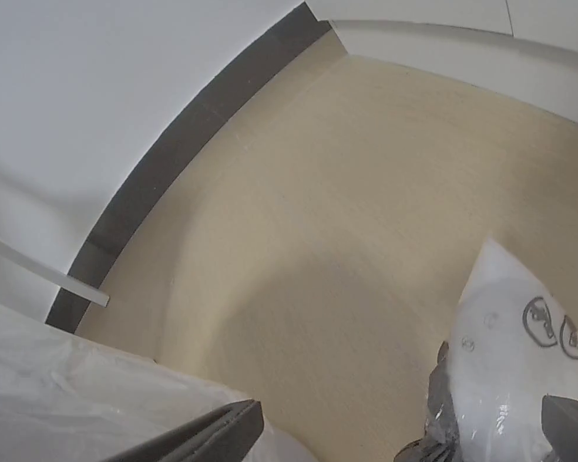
viewer distance to point (350, 31):
45.7 cm.
point (292, 217) range from camera:
38.3 cm.
camera proximity point (214, 140) vs point (219, 307):
Point (219, 307).
Euclidean distance point (300, 132) to point (355, 370):
37.1 cm.
depth at point (300, 132):
48.4 cm.
point (355, 370) range from camera:
23.1 cm.
3D distance between point (219, 307) and point (245, 121):
43.0 cm.
